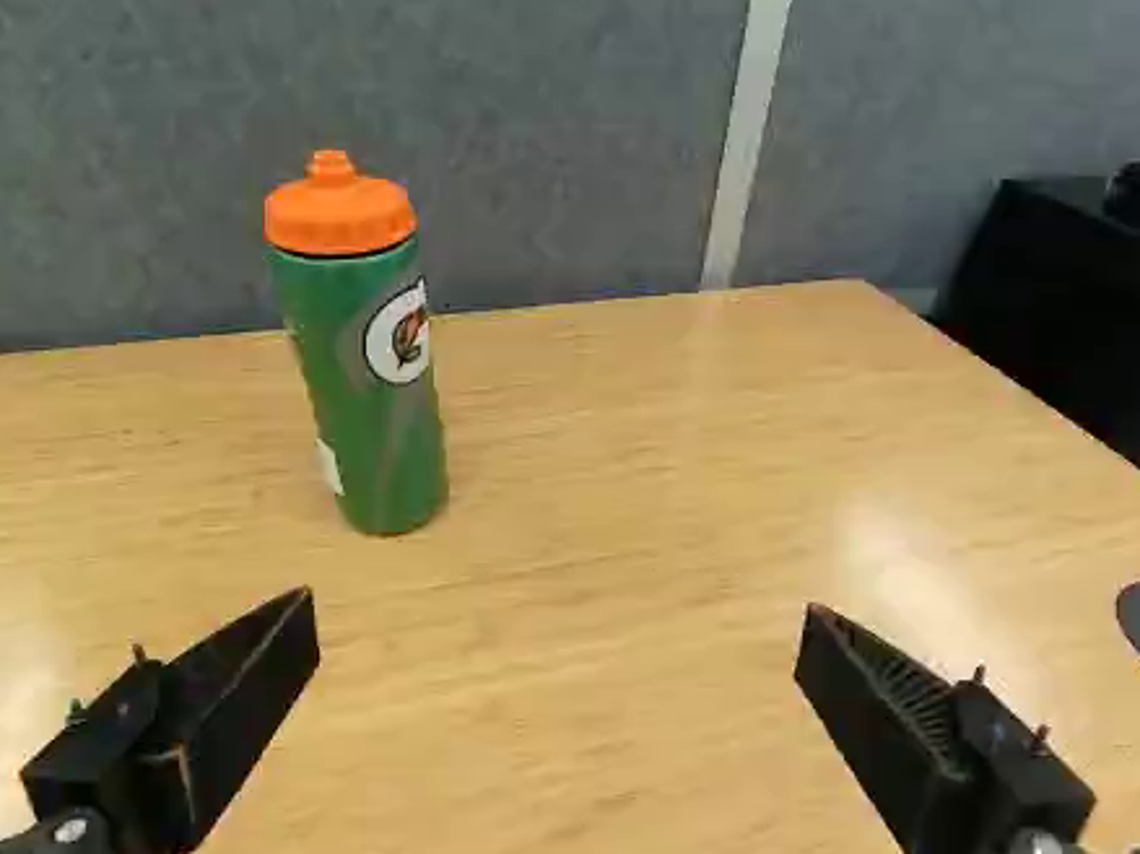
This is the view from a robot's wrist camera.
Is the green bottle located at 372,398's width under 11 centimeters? Yes.
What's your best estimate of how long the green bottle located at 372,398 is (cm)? 21.8 centimeters.
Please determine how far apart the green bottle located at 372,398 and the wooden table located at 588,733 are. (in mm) 204 millimeters.
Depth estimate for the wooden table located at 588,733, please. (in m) 0.304 meters.
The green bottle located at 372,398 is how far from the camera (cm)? 33.1 centimeters.
